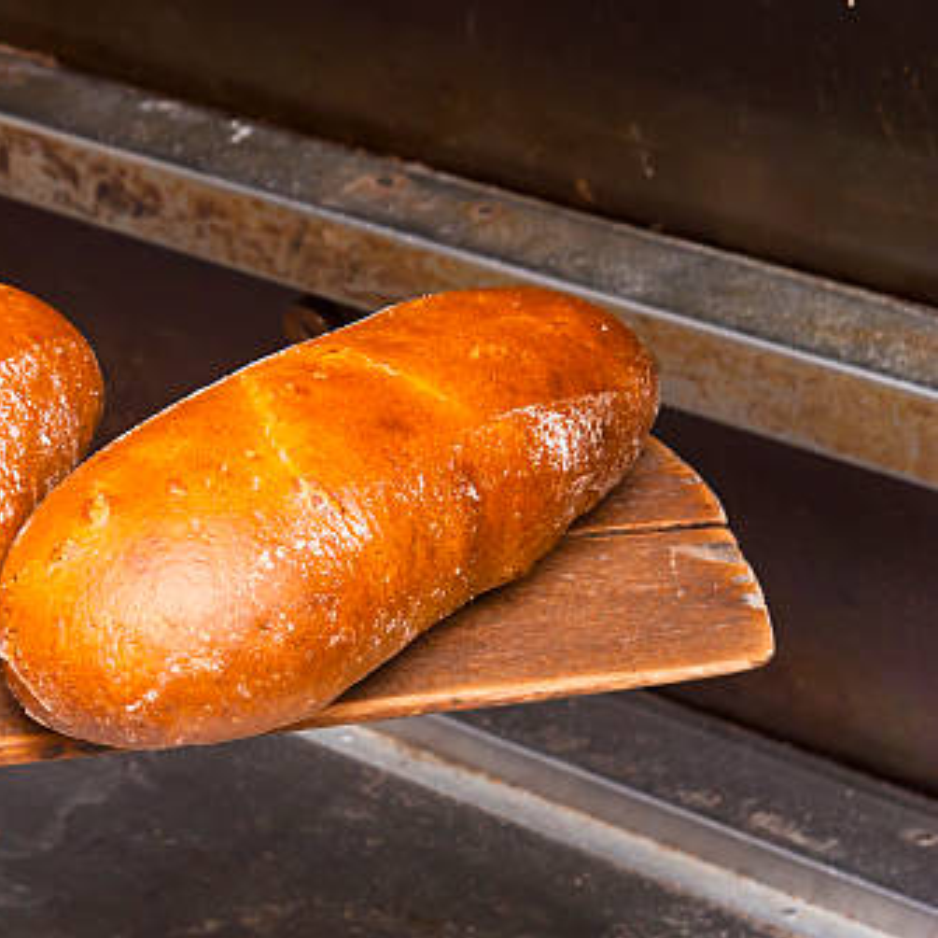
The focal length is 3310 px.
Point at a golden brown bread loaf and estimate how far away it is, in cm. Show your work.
Pixel: (315, 513)
Edge pixels: (12, 676), (639, 345)
Apparent size = √((639 - 12)² + (676 - 345)²) = 709 px
Physical size ≈ 29.0 cm
Distance = focal length · physical size / apparent size = 3310 · 29.0 / 709 = 135.4 cm
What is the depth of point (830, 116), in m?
1.550
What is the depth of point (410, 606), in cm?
136.9
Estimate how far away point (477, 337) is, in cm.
143.3
